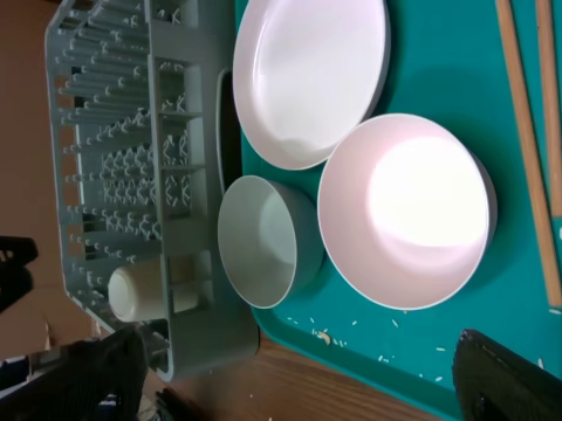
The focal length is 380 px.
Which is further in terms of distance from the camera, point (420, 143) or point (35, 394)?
point (420, 143)

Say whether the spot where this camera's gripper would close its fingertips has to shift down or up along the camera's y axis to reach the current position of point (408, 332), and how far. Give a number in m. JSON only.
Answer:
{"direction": "down", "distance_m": 0.057}

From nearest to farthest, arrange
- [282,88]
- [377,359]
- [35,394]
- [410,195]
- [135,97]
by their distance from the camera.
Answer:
1. [35,394]
2. [410,195]
3. [377,359]
4. [282,88]
5. [135,97]

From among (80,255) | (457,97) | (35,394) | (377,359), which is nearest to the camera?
(35,394)

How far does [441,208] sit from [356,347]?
5.67 inches

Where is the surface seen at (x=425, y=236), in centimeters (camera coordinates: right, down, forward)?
(10.0, 1.8, 25.7)

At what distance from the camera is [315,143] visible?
13.08 inches

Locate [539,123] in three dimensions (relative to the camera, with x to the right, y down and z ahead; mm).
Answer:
(143, -48, 203)

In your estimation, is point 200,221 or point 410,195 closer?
point 410,195

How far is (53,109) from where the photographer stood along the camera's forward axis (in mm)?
720

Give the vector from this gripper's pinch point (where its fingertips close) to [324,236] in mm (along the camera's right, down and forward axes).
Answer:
(28, -16, 176)

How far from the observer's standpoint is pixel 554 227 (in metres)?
0.201

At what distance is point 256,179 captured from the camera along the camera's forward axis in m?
0.346

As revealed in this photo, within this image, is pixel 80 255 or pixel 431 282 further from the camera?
pixel 80 255

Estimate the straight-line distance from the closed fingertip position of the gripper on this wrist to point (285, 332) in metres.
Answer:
0.298

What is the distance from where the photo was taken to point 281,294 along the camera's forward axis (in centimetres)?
34.9

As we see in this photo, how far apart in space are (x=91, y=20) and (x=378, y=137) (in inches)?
19.93

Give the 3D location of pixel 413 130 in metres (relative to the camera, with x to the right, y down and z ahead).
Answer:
(0.085, -0.051, 0.240)

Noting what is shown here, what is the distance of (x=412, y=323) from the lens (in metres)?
0.276

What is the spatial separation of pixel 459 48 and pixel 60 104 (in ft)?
2.381

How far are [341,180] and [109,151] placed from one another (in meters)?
0.559

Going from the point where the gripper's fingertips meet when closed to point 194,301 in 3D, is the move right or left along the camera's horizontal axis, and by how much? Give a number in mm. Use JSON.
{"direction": "left", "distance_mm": 90}

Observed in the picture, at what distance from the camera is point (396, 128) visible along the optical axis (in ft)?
0.791

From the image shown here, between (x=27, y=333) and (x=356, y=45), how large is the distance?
95.7 centimetres

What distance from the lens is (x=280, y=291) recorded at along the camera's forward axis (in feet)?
1.170

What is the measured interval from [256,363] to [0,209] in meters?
0.721

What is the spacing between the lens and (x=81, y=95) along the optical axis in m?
0.715
